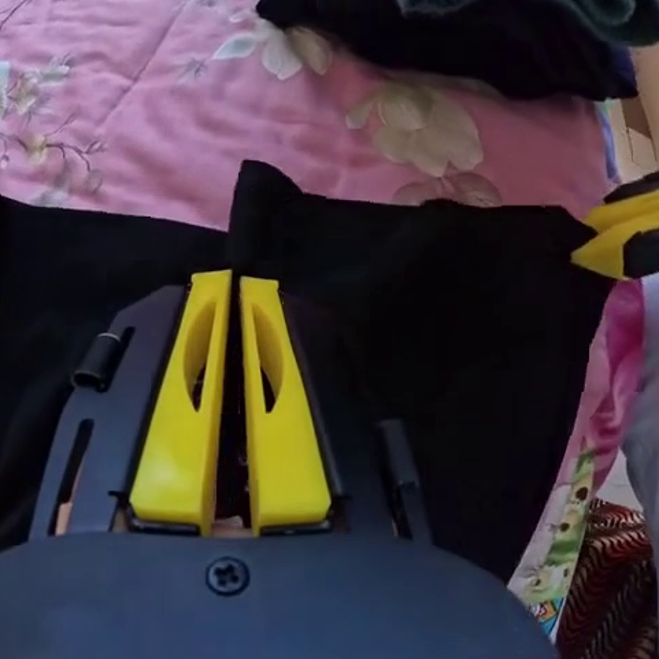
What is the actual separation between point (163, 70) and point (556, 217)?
0.352 m

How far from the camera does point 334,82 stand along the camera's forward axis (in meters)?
0.275

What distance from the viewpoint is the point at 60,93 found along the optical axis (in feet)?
0.854

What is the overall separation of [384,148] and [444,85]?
9.0 cm

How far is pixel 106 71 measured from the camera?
0.885ft

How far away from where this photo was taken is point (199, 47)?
0.279m

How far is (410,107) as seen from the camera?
0.899ft

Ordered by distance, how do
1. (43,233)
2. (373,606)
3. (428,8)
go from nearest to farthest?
(373,606)
(428,8)
(43,233)

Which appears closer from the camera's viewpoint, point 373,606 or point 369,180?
point 373,606

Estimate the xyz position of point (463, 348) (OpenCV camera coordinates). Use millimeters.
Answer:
(84, 13, 240)

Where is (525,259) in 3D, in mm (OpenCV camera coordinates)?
(136, -43, 249)

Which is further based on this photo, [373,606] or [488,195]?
[488,195]

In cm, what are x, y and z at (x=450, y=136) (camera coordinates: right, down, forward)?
(9.9, -14.4, 27.2)

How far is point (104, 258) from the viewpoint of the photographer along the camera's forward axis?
9.24 inches

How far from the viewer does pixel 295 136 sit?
26.3 cm

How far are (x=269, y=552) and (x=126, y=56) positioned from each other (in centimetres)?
41.0

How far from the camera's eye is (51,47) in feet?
0.872

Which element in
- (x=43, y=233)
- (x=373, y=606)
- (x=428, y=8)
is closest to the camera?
(x=373, y=606)

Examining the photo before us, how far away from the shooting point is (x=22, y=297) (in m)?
0.229

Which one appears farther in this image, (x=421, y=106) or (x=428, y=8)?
(x=421, y=106)

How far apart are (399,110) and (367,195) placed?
0.083m

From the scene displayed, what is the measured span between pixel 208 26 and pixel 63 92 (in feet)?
0.522

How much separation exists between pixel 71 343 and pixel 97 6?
1.278 feet
